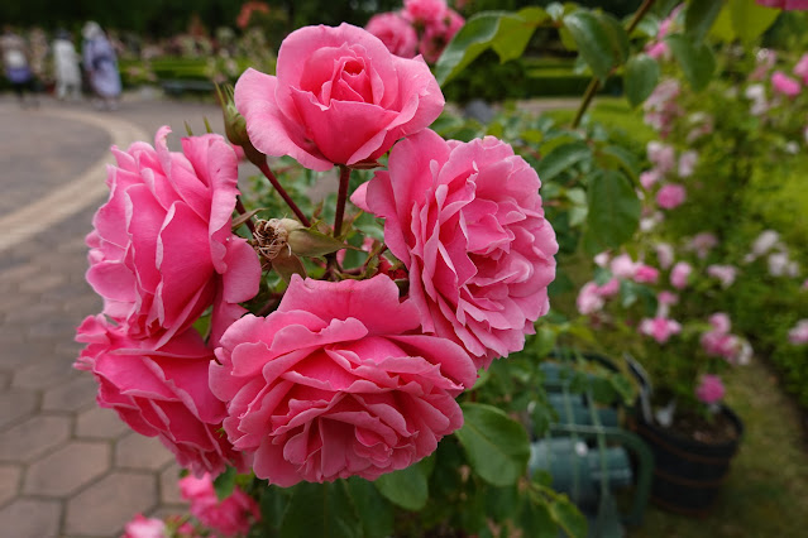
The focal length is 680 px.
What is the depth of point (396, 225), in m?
0.43
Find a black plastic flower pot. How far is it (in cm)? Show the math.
Location: (688, 466)
Endpoints: (636, 417), (717, 494)
Span in the image = sqrt((717 - 636)^2 + (494 - 417)^2) = 112 px
Physical span ≈ 30.0 cm
Distance = focal length * physical span / span in the image = 680 * 30.0 / 112 = 182.1 cm
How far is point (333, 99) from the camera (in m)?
0.42
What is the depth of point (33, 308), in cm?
260.4
